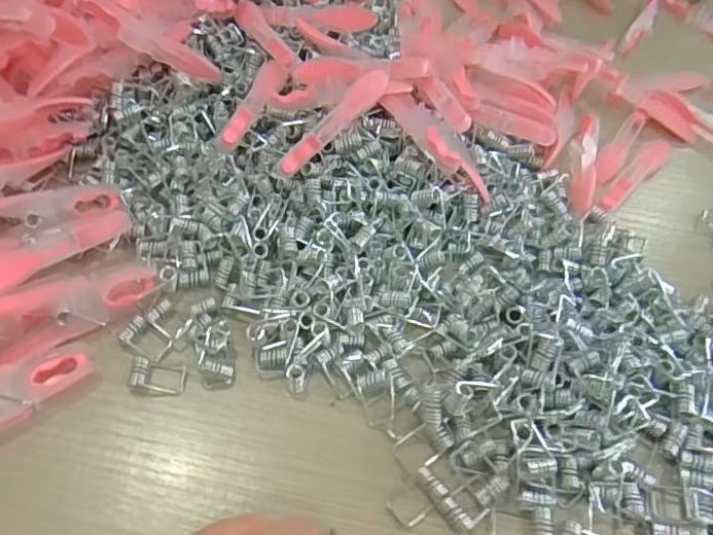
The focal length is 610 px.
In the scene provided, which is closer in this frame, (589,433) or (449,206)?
(589,433)

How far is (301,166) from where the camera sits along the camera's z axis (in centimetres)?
30.7

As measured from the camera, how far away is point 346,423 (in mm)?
259

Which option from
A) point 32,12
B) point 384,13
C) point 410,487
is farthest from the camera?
point 384,13

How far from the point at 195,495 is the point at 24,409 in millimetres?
78

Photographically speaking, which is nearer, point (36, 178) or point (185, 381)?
point (185, 381)

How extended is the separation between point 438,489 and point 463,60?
9.34 inches

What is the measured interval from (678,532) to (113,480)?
218 mm

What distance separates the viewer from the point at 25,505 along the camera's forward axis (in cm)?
23.0

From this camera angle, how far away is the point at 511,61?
36.7 cm

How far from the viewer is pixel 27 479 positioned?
234 millimetres

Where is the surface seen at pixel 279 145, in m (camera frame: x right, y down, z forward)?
(-0.040, -0.063, 0.315)

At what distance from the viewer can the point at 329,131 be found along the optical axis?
0.311 metres

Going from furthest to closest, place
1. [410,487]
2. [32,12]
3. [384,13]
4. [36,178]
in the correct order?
1. [384,13]
2. [36,178]
3. [32,12]
4. [410,487]

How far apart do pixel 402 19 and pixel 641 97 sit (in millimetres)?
157

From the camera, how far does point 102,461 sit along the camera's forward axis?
24.0 cm

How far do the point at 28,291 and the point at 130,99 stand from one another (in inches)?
5.08

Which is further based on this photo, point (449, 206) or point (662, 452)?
point (449, 206)

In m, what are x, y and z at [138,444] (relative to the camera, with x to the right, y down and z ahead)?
(-0.089, 0.072, 0.245)

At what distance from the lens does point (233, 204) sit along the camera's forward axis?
299mm

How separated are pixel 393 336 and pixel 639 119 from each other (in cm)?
21.7

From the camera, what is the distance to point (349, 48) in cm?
36.4

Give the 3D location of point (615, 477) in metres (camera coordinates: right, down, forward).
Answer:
(0.101, 0.083, 0.246)
